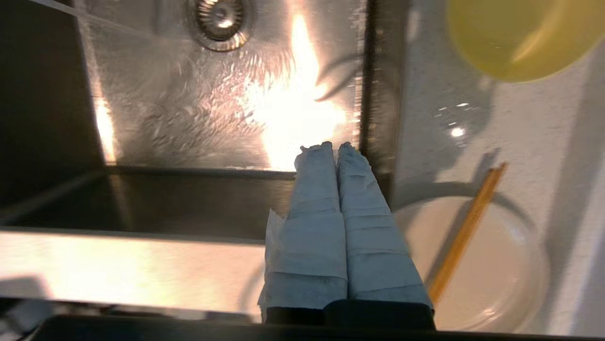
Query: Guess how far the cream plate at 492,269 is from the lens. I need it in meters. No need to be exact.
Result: Roughly 0.33 m.
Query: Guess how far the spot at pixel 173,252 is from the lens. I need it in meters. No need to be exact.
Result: Roughly 0.38 m.
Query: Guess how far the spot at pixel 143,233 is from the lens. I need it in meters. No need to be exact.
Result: Roughly 0.39 m.
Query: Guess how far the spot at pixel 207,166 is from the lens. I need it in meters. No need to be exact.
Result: Roughly 0.56 m.
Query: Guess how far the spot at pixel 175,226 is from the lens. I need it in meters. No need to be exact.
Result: Roughly 0.41 m.
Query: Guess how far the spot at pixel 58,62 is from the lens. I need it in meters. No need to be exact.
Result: Roughly 0.48 m.
